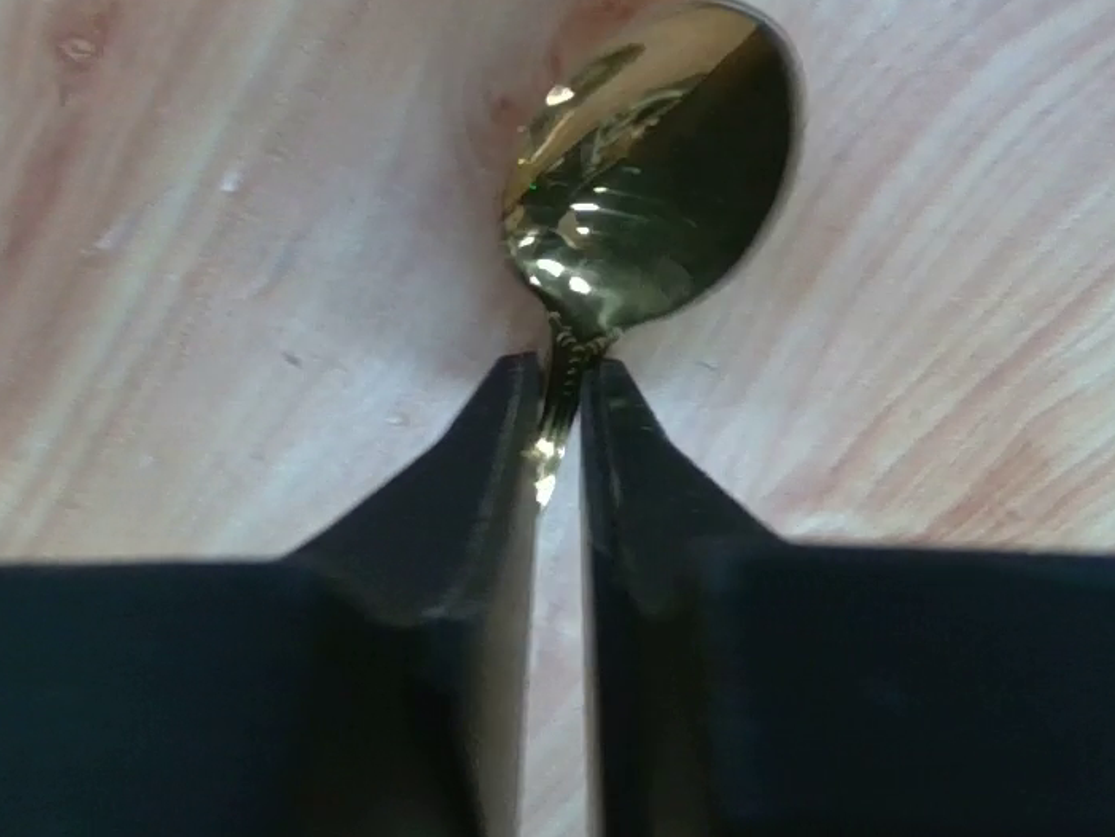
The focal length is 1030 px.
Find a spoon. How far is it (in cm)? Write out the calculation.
Pixel: (656, 147)
Edges: (520, 153), (698, 297)
Size in the image = sqrt((698 - 520)^2 + (297 - 153)^2) = 229 px
Real size: about 2.9 cm
Depth = focal length * real size / size in the image = 1030 * 2.9 / 229 = 13.0 cm
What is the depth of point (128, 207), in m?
0.143
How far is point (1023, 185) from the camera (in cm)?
13.6
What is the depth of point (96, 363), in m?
0.154
